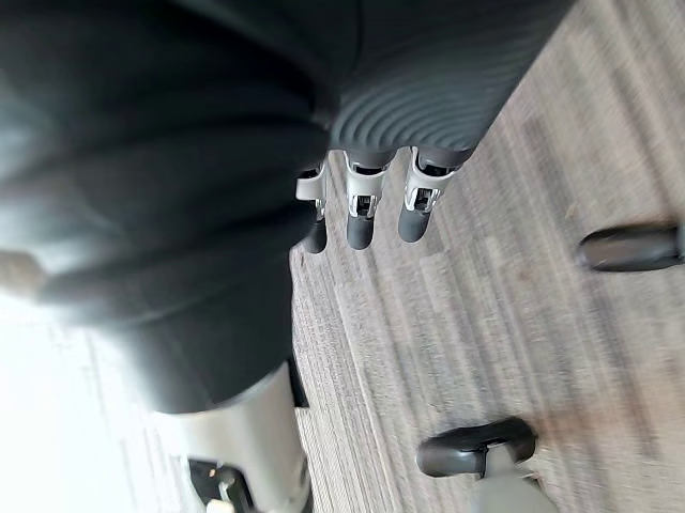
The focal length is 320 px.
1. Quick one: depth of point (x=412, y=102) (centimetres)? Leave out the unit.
8.1
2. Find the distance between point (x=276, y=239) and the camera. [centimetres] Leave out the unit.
6.4
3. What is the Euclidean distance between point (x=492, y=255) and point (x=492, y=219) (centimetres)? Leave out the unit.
6.1
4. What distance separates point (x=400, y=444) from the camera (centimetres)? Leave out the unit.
62.4
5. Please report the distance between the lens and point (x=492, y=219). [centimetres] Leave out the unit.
54.5
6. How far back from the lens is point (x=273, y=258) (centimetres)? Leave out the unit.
6.5
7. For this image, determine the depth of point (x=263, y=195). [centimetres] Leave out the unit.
6.0
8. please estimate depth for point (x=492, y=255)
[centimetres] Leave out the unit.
54.7
